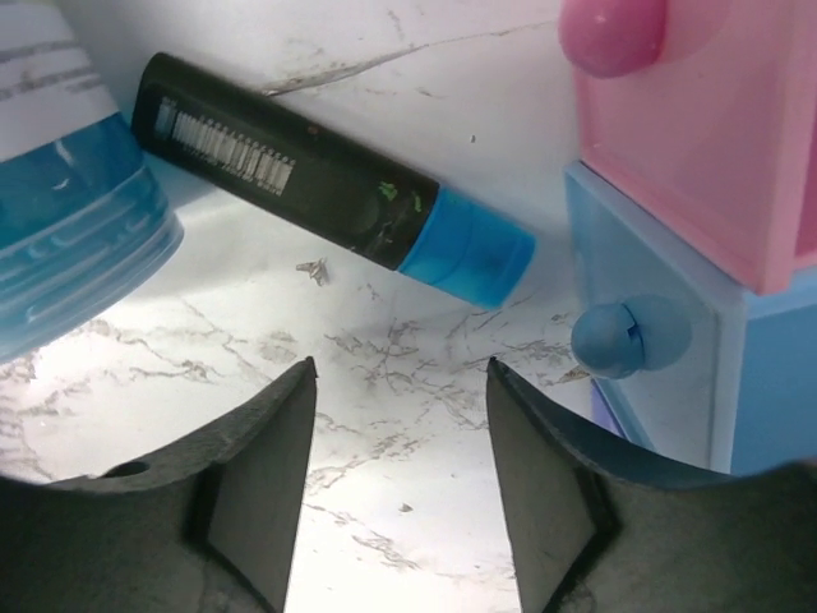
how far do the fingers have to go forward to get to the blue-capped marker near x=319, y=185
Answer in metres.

Roughly 0.022 m.

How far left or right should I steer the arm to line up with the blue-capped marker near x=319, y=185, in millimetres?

19 mm to the left.

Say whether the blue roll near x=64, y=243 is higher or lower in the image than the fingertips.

Higher.

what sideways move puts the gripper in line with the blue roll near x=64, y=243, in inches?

2.3 in to the left.

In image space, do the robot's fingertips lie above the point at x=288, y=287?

No.

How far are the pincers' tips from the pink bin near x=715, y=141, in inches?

Roughly 3.9 in.

